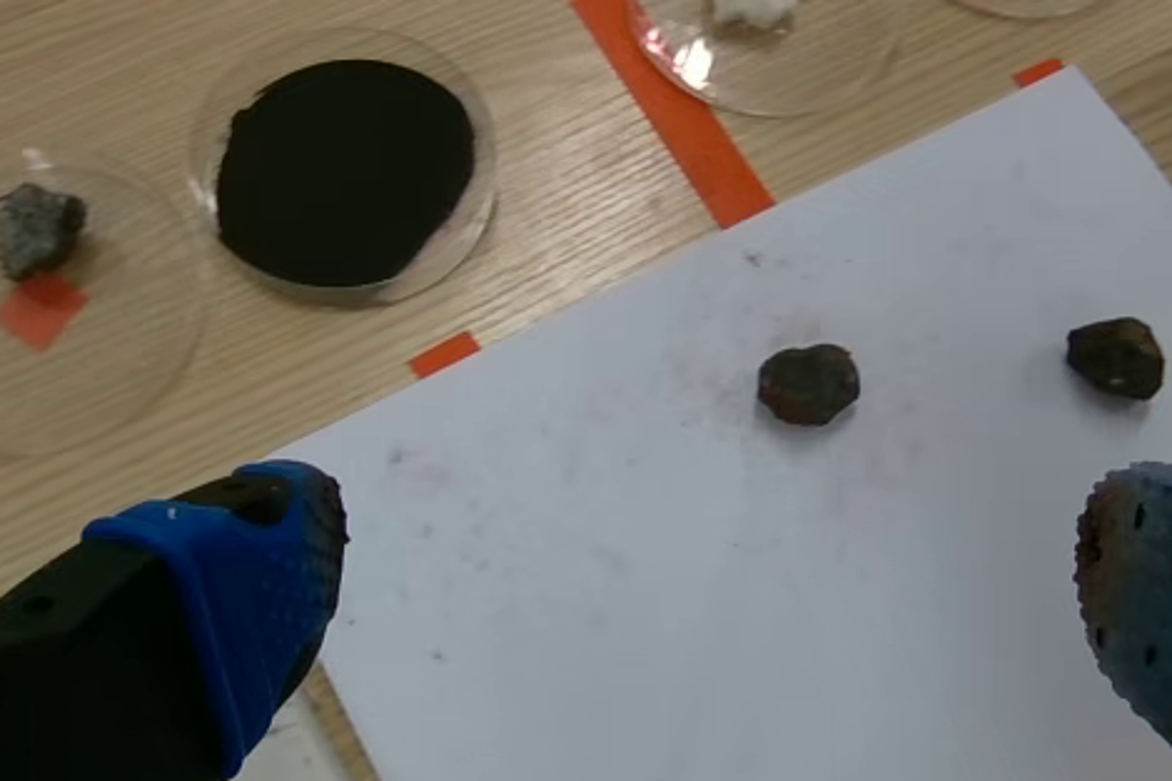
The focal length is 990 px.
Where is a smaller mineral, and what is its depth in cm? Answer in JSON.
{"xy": [1115, 355], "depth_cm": 27.7}
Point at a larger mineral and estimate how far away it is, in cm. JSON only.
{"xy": [36, 223], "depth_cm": 26.5}
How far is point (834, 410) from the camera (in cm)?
27.4
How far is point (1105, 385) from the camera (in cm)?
28.5
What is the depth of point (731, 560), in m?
0.27
